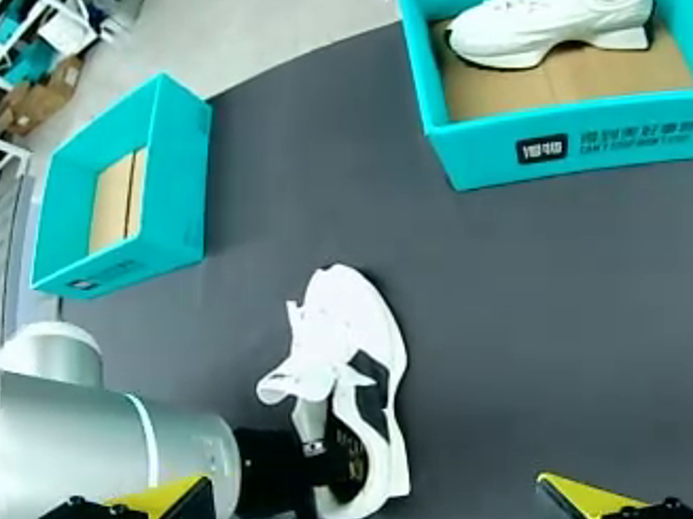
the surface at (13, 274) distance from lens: 113.6cm
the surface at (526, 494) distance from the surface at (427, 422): 14.3cm
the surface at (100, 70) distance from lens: 278.4cm
